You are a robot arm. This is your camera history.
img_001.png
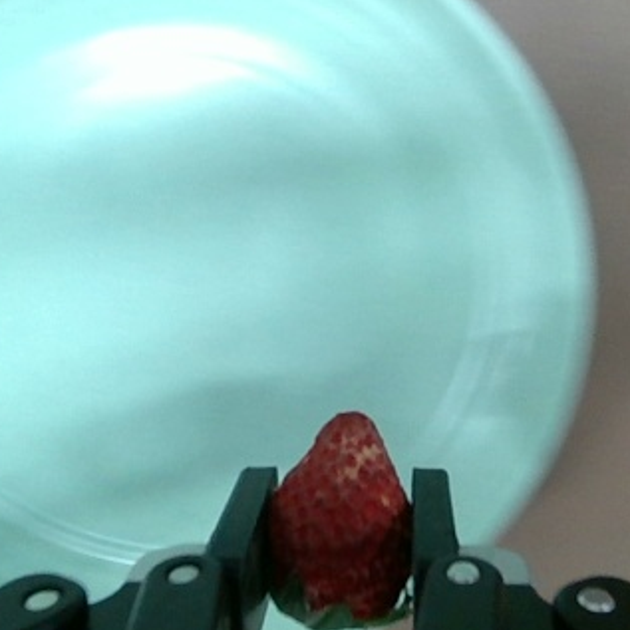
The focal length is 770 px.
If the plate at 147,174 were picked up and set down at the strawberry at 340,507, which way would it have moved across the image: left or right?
right
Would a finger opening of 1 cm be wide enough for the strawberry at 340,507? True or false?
false
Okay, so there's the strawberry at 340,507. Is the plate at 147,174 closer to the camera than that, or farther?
farther
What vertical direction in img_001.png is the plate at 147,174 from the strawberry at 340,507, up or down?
up
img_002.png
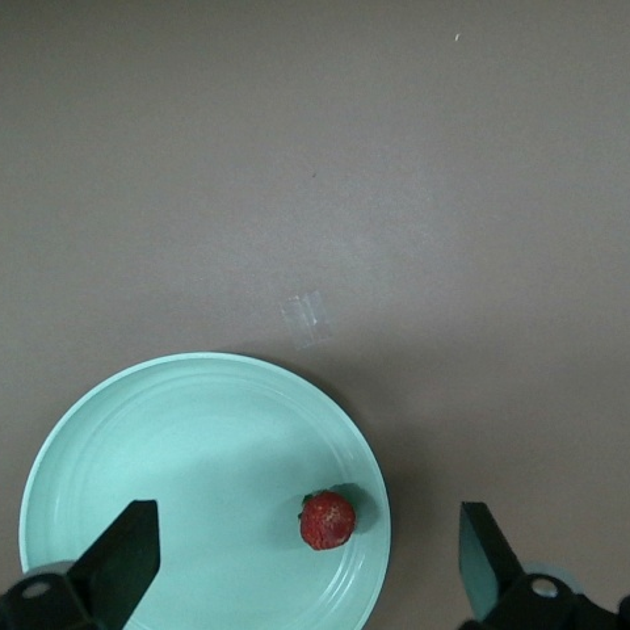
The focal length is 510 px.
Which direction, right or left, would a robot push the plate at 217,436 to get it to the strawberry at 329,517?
right
